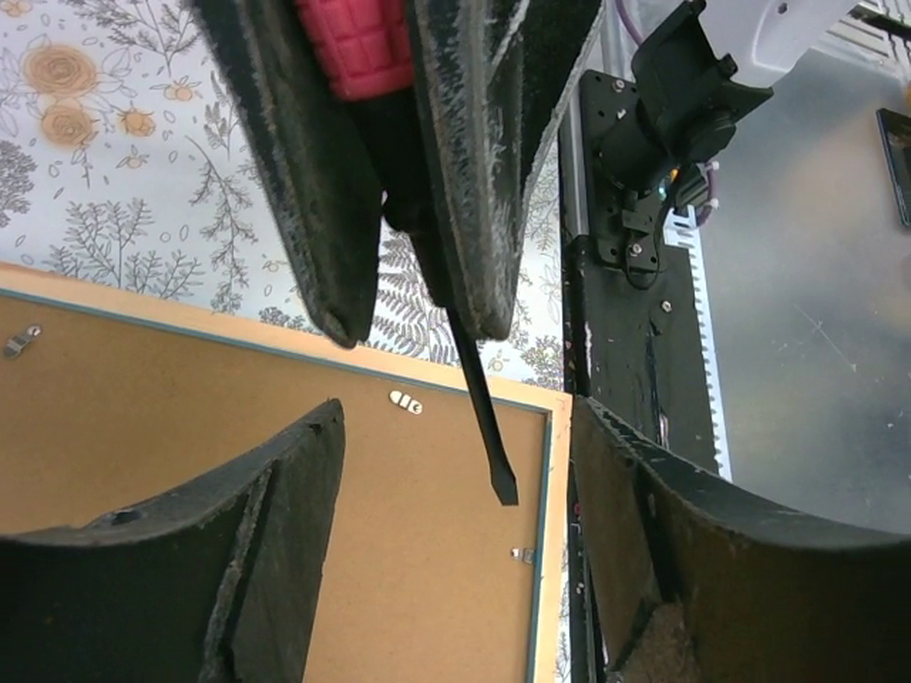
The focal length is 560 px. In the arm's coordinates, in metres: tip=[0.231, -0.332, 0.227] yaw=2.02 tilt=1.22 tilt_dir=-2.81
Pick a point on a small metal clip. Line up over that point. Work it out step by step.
Small metal clip: pixel (17, 342)
Spot straight below the gripper: (456, 416)
Gap right in the image ≈ -0.185 m
Gap up in the image ≈ 0.068 m
Image right, in the arm's axes = (cos(yaw), sin(yaw)) = (cos(2.02), sin(2.02)) = (-0.434, 0.901)
Image up, in the arm's axes = (-sin(yaw), cos(yaw)) = (-0.901, -0.434)
Move = gap right × image right + gap up × image up = -0.185 × (-0.434, 0.901) + 0.068 × (-0.901, -0.434) = (0.019, -0.196) m
Goal = tip + move = (0.231, -0.332) + (0.019, -0.196) = (0.250, -0.528) m
Length of the move = √(0.019² + (-0.196)²) = 0.197 m
Lined up to begin with (within 0.02 m)? 0.197 ≥ 0.02, so no
